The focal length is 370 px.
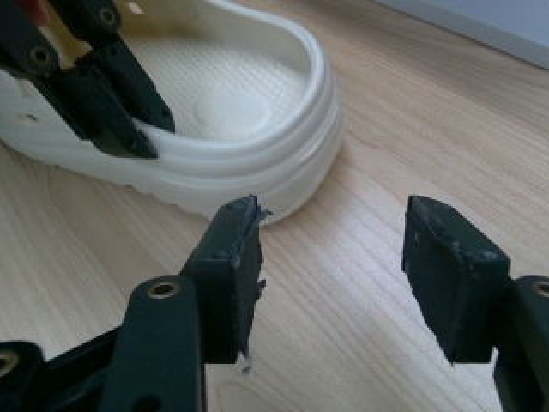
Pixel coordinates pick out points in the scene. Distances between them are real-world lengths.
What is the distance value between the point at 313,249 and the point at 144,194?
99 millimetres

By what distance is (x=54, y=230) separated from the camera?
0.691ft

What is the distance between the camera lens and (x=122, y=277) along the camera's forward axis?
0.188 m

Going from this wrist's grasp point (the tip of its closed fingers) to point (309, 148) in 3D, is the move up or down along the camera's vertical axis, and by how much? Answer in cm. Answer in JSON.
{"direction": "up", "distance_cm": 2.9}

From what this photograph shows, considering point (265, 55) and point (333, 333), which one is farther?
point (265, 55)

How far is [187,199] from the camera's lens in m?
0.162

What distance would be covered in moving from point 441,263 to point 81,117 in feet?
0.413

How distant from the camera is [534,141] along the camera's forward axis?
0.561 feet

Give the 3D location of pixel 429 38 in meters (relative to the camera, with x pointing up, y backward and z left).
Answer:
(0.100, -0.216, -0.093)

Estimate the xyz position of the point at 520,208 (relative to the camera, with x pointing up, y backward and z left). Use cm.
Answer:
(-0.1, -15.8, -11.0)

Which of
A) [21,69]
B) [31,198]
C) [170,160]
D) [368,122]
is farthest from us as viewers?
[31,198]

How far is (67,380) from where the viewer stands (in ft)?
0.213

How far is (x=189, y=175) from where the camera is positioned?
150mm

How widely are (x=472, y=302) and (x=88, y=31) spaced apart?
0.148m

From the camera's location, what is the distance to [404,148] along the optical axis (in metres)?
0.185

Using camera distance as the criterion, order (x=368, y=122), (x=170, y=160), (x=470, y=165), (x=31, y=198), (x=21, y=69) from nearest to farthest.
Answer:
(x=21, y=69), (x=170, y=160), (x=470, y=165), (x=368, y=122), (x=31, y=198)

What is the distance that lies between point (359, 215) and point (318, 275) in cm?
3.5

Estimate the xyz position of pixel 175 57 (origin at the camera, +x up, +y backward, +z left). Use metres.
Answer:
(0.075, -0.191, 0.049)

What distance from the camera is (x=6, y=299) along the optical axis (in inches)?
7.76

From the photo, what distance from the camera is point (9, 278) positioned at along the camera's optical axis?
20.3 centimetres

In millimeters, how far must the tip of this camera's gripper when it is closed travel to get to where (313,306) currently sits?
61

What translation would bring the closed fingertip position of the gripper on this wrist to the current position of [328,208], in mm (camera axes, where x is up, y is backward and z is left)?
(5, -68, -9)

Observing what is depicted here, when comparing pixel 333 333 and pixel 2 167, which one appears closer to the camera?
pixel 333 333

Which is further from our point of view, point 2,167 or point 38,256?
point 2,167

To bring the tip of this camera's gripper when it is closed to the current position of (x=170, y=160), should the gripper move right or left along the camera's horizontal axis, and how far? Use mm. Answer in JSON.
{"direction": "left", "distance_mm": 57}

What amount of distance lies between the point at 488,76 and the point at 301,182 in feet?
0.422

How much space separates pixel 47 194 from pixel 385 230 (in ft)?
0.625
